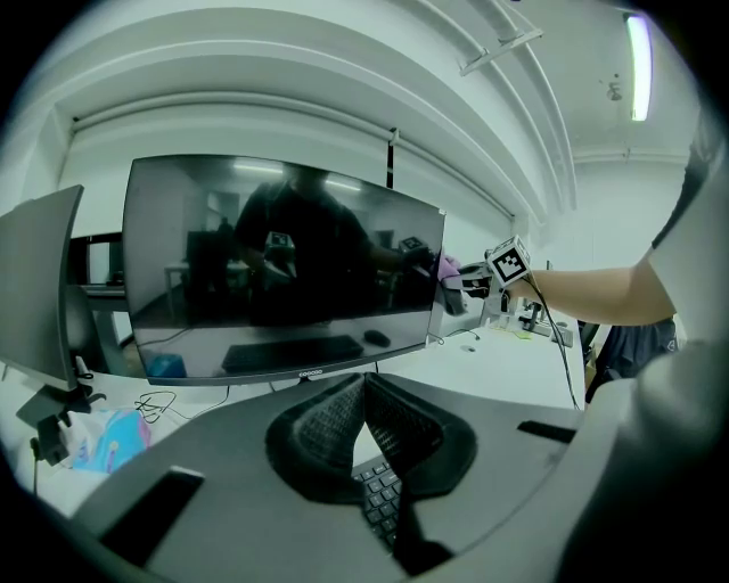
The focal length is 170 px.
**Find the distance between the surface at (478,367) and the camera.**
The depth is 540 mm.

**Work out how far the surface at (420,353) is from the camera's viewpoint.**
Maybe 636 mm.

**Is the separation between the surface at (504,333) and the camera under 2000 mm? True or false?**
true

